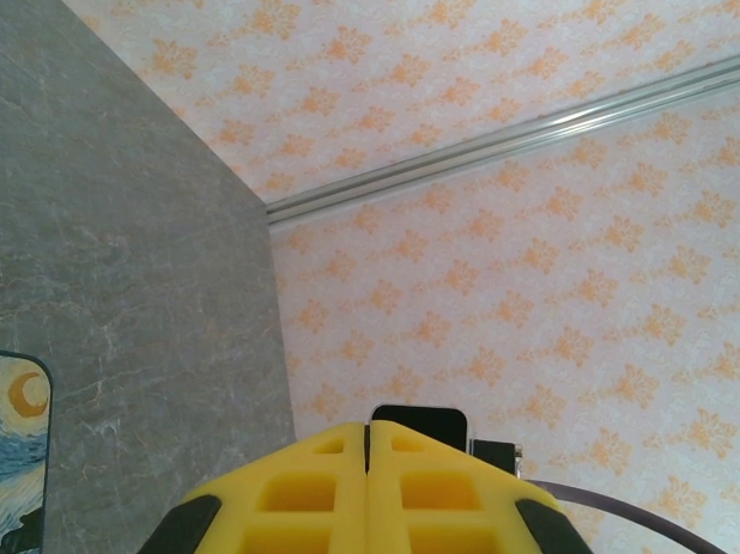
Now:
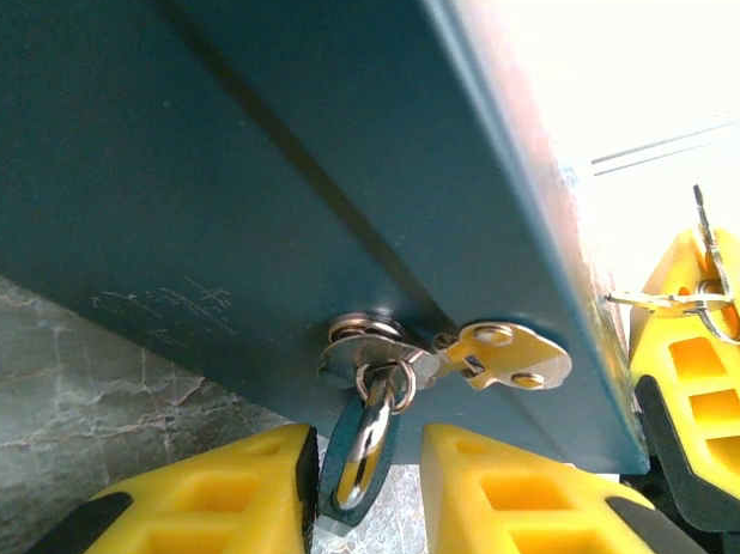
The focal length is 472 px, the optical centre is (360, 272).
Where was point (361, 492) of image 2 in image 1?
out of view
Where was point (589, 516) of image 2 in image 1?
on the gripper
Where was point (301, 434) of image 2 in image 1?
on the gripper
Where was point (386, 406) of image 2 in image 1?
out of view
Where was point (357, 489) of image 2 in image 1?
out of view
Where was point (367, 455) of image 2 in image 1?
out of view
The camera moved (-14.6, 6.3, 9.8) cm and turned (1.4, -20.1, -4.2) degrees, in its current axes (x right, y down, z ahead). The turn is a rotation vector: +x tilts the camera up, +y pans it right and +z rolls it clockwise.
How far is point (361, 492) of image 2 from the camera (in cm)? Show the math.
Same point in image 1: out of view, so can't triangulate
Depth ~ 7.8 cm
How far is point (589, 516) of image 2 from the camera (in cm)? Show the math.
Same point in image 1: it moves with the camera, so can't triangulate
Depth ~ 5.9 cm
